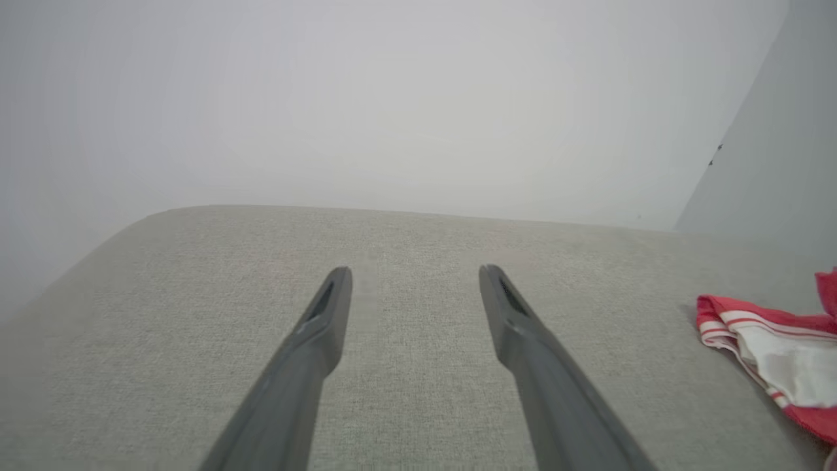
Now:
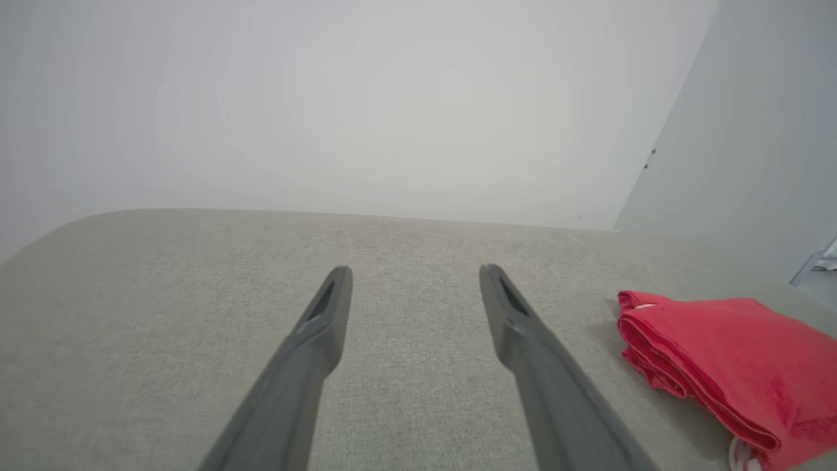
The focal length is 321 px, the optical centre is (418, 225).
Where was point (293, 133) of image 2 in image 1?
[348, 132]
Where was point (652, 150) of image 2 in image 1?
[718, 146]
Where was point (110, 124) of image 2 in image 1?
[182, 127]
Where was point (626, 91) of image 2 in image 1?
[692, 83]
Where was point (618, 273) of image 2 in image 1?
[689, 277]
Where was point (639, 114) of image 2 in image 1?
[706, 107]
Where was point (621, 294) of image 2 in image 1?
[700, 299]
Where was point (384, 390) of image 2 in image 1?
[459, 387]
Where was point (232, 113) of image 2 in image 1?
[292, 115]
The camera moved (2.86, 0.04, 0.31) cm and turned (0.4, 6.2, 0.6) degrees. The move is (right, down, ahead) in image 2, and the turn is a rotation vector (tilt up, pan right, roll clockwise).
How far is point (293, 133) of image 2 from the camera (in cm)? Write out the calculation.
Match in image 1: (348, 132)
Lens distortion: small
Without the rotation = (348, 132) rotated by (-0.4, -6.2, -0.6) degrees = (310, 133)
Shift in x = 310 − 293 = 17 px
Pixels from centre = 310 − 418 = -108 px
Depth = (focal length × move right − pixels from centre × move ahead) / shift = (321 × 2.86 − (-108) × 0.31) / 17 = (918.06 − (-33.48)) / 17 = 951.54 / 17 = 56.0 cm
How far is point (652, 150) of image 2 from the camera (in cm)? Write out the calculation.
Match in image 1: (718, 146)
Lens distortion: too large to triangulate
Depth ≈ 74.8 cm
